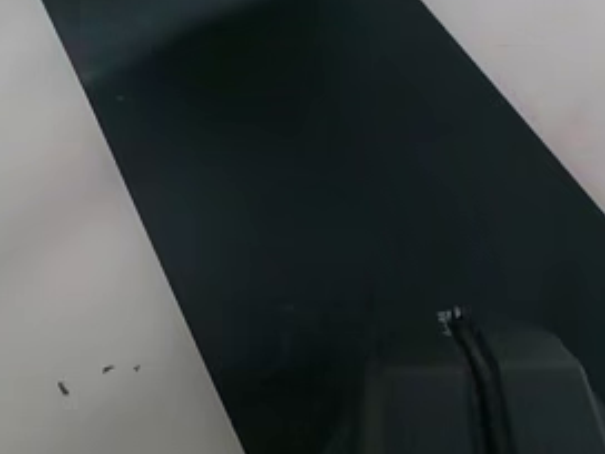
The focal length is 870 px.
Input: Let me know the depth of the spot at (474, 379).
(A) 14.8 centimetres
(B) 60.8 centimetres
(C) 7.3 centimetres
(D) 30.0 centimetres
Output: (C)
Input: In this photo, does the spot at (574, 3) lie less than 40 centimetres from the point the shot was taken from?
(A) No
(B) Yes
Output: (B)
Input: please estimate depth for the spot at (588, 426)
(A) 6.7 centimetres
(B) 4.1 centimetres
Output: (A)
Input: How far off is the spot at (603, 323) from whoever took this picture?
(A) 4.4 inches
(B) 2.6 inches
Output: (A)
